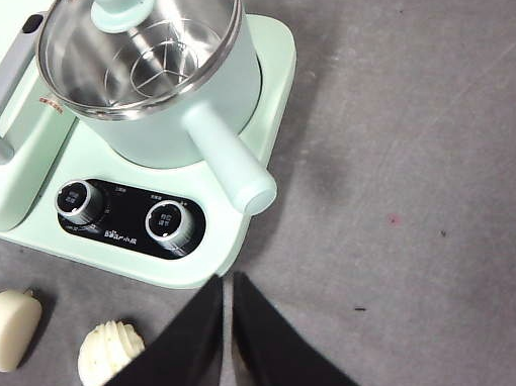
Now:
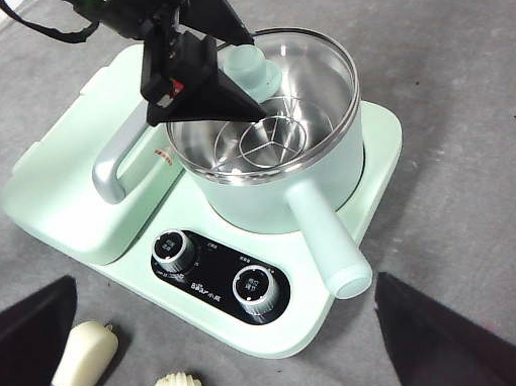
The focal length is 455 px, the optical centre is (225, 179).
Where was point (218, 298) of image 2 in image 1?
[134, 241]
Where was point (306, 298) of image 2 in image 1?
[221, 223]
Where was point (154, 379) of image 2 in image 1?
[85, 333]
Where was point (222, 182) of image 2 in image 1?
[115, 119]
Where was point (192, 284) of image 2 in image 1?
[106, 232]
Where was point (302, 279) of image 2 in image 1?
[214, 205]
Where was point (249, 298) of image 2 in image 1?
[165, 234]
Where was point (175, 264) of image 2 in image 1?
[83, 215]
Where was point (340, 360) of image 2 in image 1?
[264, 275]
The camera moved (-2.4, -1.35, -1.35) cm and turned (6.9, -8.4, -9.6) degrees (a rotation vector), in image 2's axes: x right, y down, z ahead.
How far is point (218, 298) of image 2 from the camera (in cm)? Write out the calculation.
Same point in image 1: (134, 241)
Lens distortion: small
Without the rotation = (134, 241) rotated by (-6.9, 8.4, 9.6) degrees = (187, 285)
Parallax in x = 187 - 218 = -31 px
Pixels from centre = 187 - 225 = -38 px
Depth = (focal length * move right - pixels from centre * move ahead) / parallax = (455 * (-2.4) - (-38) * (-1.35)) / (-31) = (-1092 - 51.3) / (-31) = -1143.3 / (-31) = 36.9 cm
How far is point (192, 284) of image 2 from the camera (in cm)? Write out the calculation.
Same point in image 1: (106, 232)
Lens distortion: small
Without the rotation = (106, 232) rotated by (-6.9, 8.4, 9.6) degrees = (162, 271)
Parallax in x = 162 - 192 = -30 px
Pixels from centre = 162 - 225 = -63 px
Depth = (focal length * move right - pixels from centre * move ahead) / parallax = (455 * (-2.4) - (-63) * (-1.35)) / (-30) = (-1092 - 85.05) / (-30) = -1177.05 / (-30) = 39.2 cm
